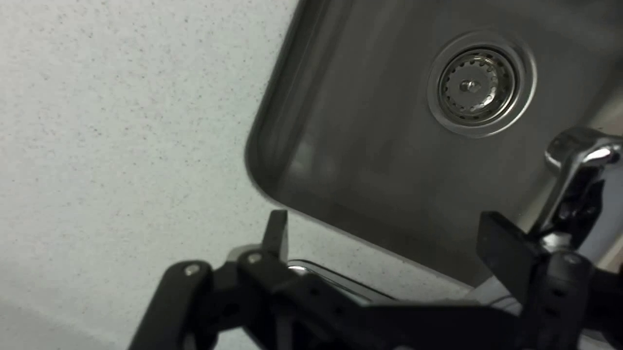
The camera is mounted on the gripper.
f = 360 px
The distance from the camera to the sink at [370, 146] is 426 mm.
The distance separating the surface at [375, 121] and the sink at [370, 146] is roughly 30 mm.
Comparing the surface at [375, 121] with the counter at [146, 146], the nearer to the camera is the counter at [146, 146].
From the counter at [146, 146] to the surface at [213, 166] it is 58 mm.
